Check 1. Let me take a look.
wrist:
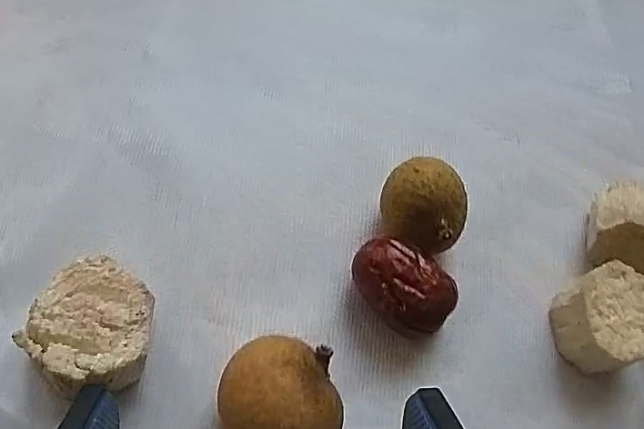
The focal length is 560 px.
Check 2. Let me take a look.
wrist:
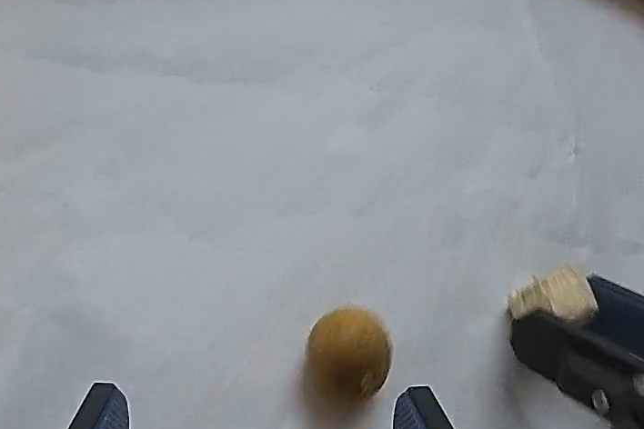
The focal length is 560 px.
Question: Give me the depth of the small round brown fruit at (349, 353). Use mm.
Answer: 138

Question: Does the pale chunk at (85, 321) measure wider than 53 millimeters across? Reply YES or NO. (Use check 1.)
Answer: NO

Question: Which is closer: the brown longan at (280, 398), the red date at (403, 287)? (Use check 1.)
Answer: brown longan

